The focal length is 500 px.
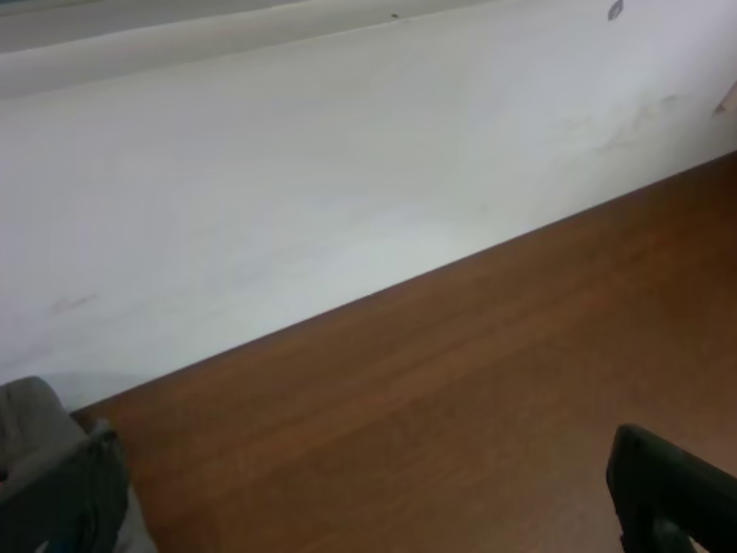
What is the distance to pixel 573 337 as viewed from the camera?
0.64m

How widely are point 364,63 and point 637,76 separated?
1.220 ft

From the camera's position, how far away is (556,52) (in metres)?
0.47

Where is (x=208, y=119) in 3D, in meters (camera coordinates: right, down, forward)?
(-0.113, -0.111, 0.352)

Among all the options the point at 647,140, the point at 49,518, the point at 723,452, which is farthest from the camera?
the point at 647,140

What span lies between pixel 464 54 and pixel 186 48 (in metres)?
0.23

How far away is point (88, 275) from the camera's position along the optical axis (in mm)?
406

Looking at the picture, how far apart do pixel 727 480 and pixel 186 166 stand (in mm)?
374

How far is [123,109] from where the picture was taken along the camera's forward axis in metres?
0.32

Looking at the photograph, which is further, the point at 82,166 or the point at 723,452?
the point at 723,452

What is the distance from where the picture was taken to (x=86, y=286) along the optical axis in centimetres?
41.3

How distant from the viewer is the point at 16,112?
29.1 cm

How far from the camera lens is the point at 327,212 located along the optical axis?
489 millimetres

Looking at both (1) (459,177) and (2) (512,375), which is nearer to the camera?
(1) (459,177)

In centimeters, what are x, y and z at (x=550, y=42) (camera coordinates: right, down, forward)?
(16.8, -21.7, 45.8)

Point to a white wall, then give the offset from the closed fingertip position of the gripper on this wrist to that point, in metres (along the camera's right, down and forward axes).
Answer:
[263, 200], offset (-0.091, -0.100, 0.340)

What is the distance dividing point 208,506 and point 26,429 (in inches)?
6.98

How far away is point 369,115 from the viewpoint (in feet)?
1.38
